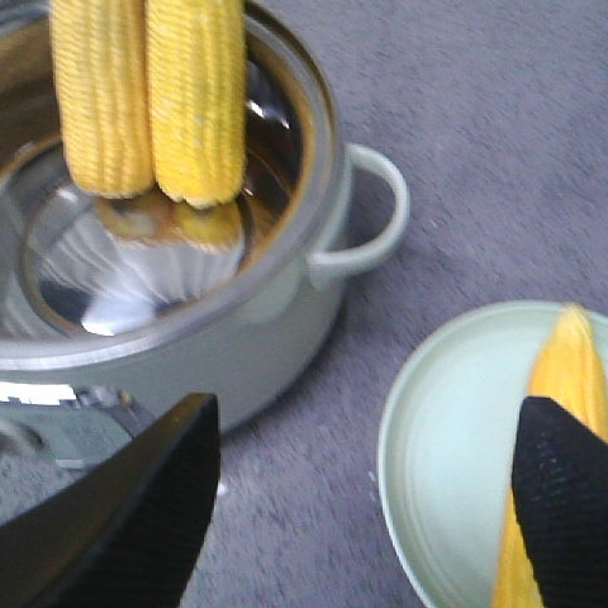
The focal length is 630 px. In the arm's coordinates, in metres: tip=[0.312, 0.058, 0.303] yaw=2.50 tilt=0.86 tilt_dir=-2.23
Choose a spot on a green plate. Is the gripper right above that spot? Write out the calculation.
Green plate: at (449, 418)
Spot straight below the gripper: (352, 561)
Offset right in the image ≈ 0.055 m
Offset up in the image ≈ 0.076 m
Image right, in the arm's axes = (cos(yaw), sin(yaw)) = (cos(2.50), sin(2.50)) = (-0.801, 0.598)
Image up, in the arm's axes = (-sin(yaw), cos(yaw)) = (-0.598, -0.801)
Move = offset right × image right + offset up × image up = 0.055 × (-0.801, 0.598) + 0.076 × (-0.598, -0.801) = (-0.090, -0.028) m
New position = tip + move = (0.312, 0.058) + (-0.090, -0.028) = (0.222, 0.030) m
Distance to move = √((-0.090)² + (-0.028)²) = 0.094 m
Lined up (within 0.02 m)? 0.094 ≥ 0.02, so no
